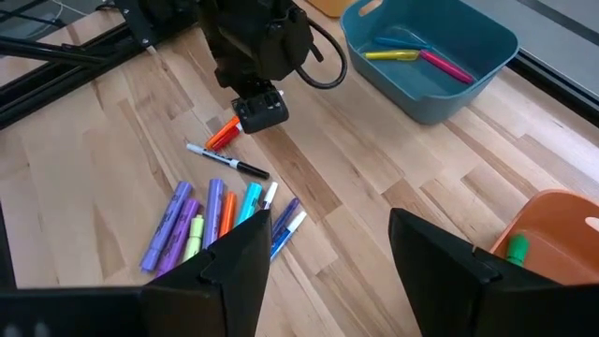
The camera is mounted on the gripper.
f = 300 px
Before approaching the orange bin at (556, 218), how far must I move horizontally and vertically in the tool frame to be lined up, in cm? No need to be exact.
Right by 25 centimetres, down by 10 centimetres

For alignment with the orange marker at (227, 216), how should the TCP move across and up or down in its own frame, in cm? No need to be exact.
Left by 11 centimetres, down by 14 centimetres

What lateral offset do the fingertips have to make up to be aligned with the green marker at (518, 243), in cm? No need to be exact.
Right by 22 centimetres

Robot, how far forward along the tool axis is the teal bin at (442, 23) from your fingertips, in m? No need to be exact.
0.39 metres

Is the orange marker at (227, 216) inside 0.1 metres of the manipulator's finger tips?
No

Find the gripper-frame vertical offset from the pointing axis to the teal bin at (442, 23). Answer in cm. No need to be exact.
Up by 10 centimetres

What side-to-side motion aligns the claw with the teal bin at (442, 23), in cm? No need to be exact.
Right by 19 centimetres

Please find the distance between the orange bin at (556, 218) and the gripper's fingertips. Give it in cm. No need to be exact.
32 centimetres

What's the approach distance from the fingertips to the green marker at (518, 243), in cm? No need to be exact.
18 centimetres

